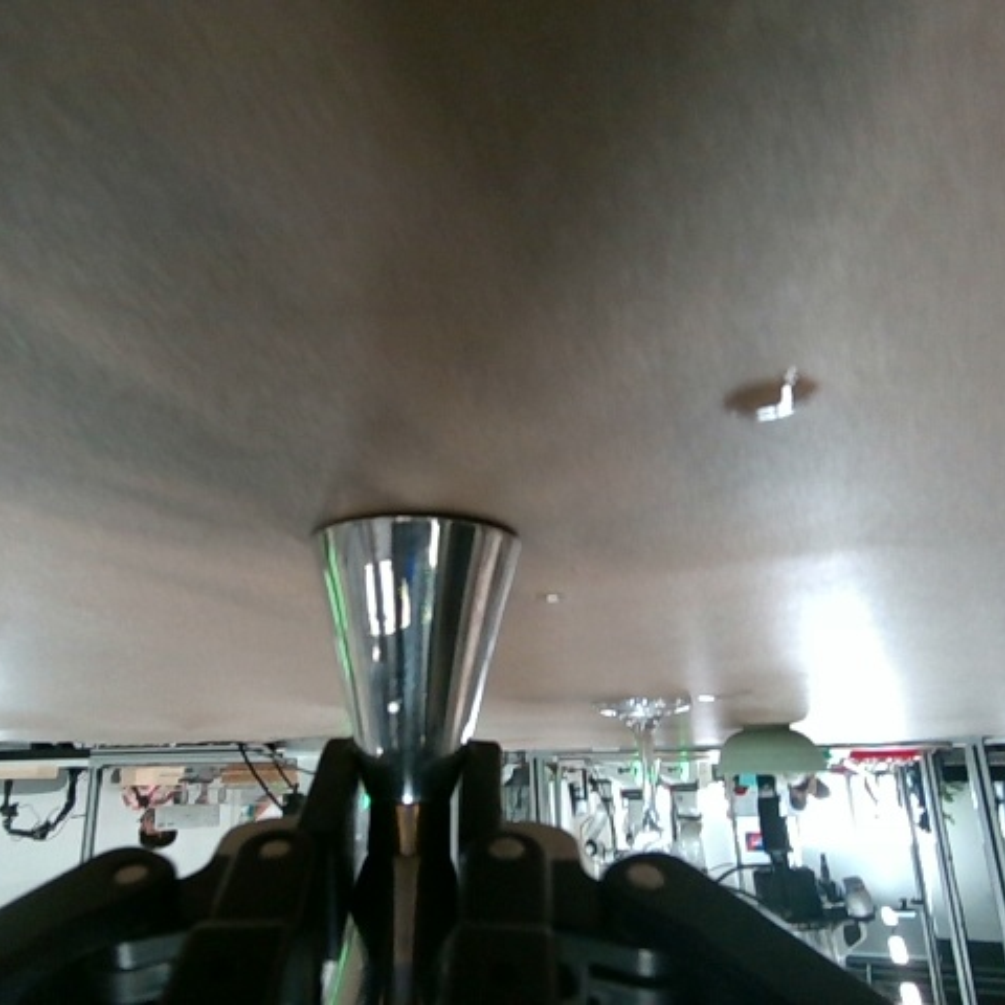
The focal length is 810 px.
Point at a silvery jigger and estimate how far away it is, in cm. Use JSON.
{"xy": [413, 641], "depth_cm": 14.2}
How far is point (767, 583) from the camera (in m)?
0.202
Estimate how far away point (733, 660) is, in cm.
34.4
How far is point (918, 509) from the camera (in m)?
0.147
